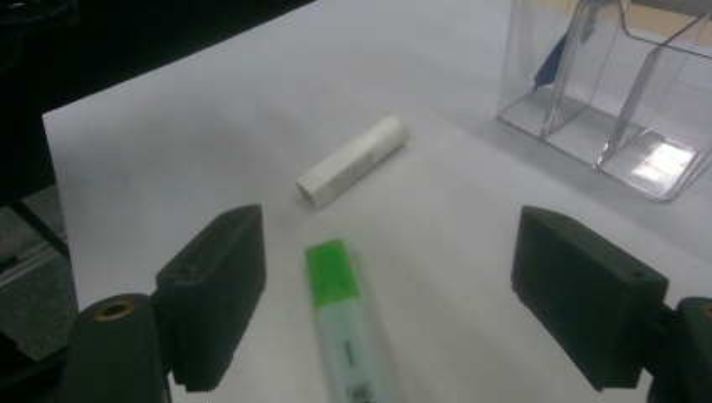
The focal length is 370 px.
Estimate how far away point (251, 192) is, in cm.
27.2
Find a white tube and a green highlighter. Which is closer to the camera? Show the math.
White tube: pixel (353, 160), depth ≈ 25.0 cm
Green highlighter: pixel (345, 328), depth ≈ 17.7 cm
Depths: 17.7 < 25.0
Closer: green highlighter
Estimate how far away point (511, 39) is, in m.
0.236
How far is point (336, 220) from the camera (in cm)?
24.2
